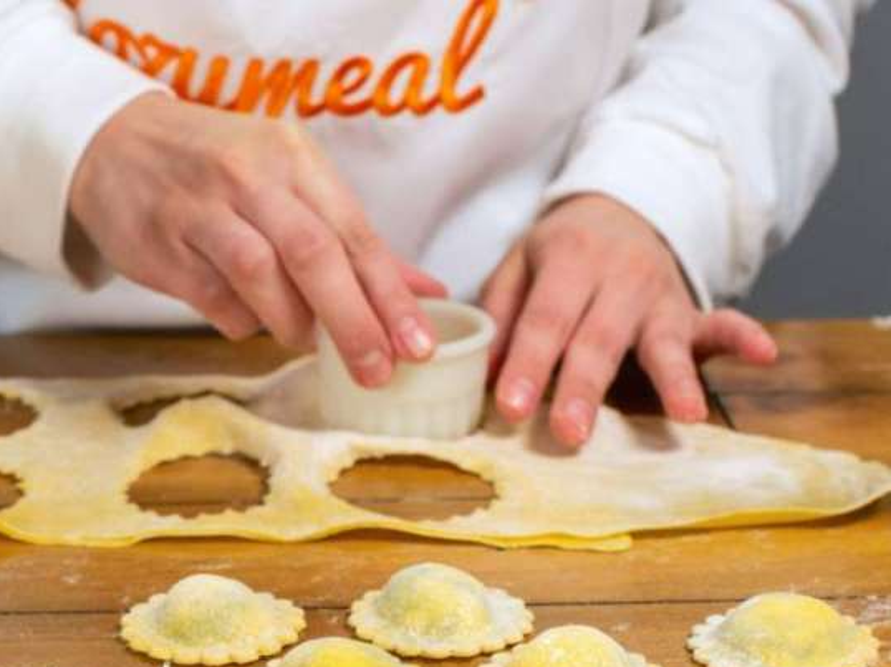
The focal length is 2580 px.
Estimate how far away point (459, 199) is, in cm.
120.5
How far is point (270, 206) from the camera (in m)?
1.01
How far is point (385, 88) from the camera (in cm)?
115.2
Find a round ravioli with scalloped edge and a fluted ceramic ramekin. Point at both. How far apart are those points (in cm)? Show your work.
Round ravioli with scalloped edge: pixel (784, 643), depth: about 85.5 cm
Fluted ceramic ramekin: pixel (416, 383), depth: about 102.8 cm
Difference in the image plane: about 14.2 cm
Depth difference = 102.8 - 85.5 = 17.3 cm
Straight-line distance = sqrt(difference in the image plane^2 + depth difference^2) = sqrt(14.2^2 + 17.3^2) = 22.4 cm
